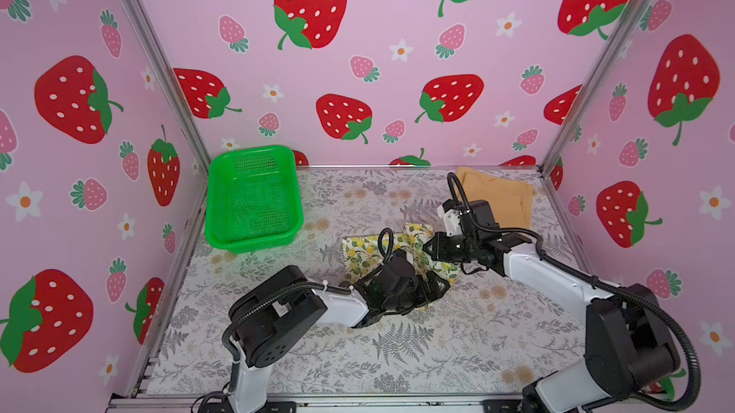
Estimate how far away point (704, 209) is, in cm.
69.4
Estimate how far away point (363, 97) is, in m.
1.06
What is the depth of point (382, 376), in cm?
81.6
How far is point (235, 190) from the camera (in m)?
1.18
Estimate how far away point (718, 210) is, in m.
0.67
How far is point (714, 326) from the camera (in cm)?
67.4
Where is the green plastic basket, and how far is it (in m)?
(253, 203), 1.138 m
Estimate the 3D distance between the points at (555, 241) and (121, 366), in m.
1.18
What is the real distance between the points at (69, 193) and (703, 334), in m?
1.26
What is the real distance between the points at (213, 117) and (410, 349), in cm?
88.8
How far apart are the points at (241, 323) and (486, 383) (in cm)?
60.0
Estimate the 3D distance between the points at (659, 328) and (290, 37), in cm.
95.3
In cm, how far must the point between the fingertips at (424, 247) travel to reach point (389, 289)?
20.8
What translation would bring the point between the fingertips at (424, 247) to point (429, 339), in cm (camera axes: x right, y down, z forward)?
0.7, 22.1, -3.5
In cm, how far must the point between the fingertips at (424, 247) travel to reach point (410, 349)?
24.8
